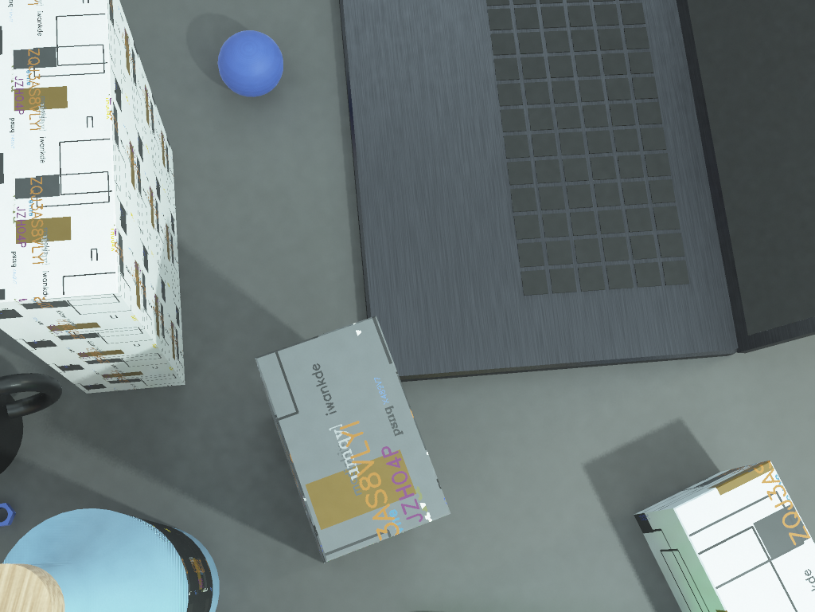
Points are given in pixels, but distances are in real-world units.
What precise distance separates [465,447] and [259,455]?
128 millimetres

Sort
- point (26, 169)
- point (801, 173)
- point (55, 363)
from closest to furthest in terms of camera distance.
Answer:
point (26, 169), point (55, 363), point (801, 173)

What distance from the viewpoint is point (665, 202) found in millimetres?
674

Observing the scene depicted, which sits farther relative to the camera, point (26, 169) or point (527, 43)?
point (527, 43)

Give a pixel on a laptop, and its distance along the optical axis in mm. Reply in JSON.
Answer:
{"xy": [582, 179], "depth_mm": 672}

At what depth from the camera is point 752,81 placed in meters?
0.654

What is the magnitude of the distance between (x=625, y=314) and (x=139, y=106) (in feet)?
1.073

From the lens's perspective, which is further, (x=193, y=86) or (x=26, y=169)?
(x=193, y=86)

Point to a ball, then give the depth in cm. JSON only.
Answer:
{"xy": [251, 63], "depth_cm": 64.2}

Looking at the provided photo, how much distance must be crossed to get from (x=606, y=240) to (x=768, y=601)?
0.796 ft

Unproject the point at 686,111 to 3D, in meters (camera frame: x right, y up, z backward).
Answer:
(0.192, 0.133, -0.693)

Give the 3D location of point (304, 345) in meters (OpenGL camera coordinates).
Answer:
(-0.047, -0.018, -0.461)

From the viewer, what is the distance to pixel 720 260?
2.190ft

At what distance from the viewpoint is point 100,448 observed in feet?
2.015

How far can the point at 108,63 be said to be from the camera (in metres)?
0.442

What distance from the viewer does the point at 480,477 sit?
24.79 inches

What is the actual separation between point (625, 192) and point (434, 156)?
0.427 ft

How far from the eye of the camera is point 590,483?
635 mm

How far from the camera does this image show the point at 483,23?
2.284ft
